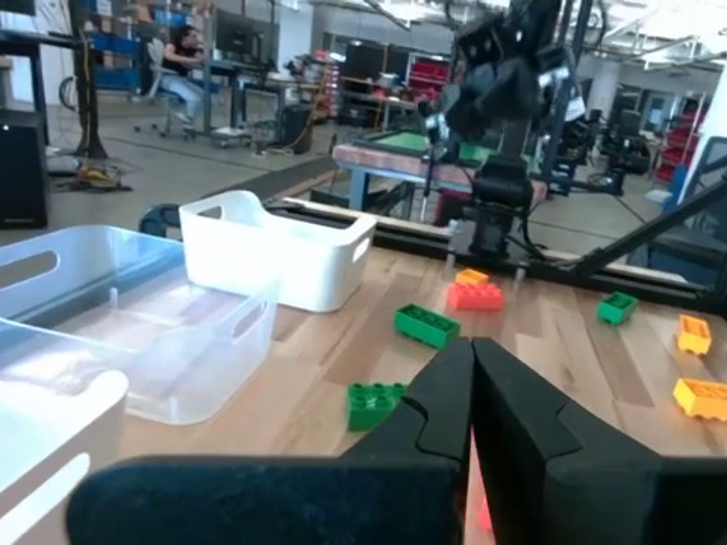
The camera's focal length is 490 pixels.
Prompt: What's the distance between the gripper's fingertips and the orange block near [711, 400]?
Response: 17 in.

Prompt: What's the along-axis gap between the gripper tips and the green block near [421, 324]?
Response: 14 in.

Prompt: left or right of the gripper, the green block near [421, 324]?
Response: Left.

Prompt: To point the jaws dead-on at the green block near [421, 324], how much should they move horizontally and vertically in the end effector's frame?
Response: 1 in left, then 6 in down.

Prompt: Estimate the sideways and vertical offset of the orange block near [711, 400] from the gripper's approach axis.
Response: 10 in right, then 8 in down.

